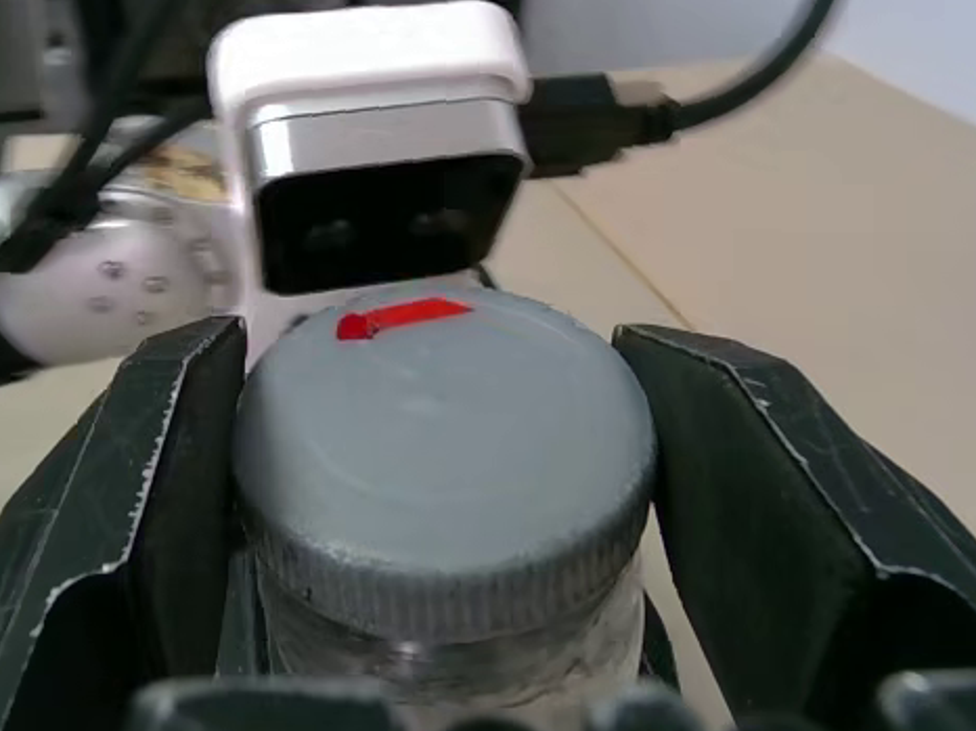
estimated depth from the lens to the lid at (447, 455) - 8.2cm
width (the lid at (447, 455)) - 4.2cm
